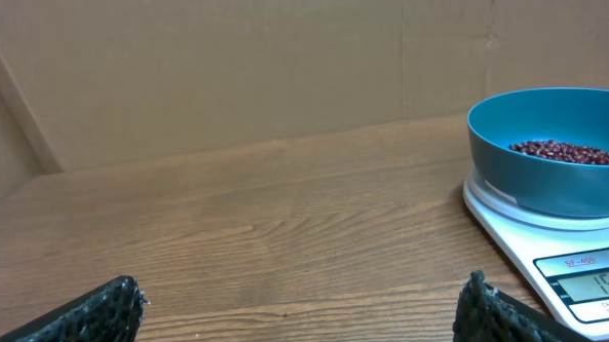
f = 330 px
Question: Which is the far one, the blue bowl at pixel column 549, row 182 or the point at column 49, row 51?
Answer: Between the blue bowl at pixel column 549, row 182 and the point at column 49, row 51, the more distant from the lens is the point at column 49, row 51.

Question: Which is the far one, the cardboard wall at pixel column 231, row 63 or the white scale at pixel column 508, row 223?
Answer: Between the cardboard wall at pixel column 231, row 63 and the white scale at pixel column 508, row 223, the more distant from the lens is the cardboard wall.

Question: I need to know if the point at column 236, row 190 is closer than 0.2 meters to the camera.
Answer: No.

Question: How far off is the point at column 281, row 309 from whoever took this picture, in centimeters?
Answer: From the lens, the point at column 281, row 309 is about 29.0 centimeters away.

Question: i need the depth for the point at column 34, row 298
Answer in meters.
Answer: The camera sees the point at column 34, row 298 at a depth of 0.352 meters.

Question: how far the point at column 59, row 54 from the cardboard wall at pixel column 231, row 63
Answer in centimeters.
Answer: A straight line from the point at column 59, row 54 to the cardboard wall at pixel column 231, row 63 would be 28.2 centimeters long.

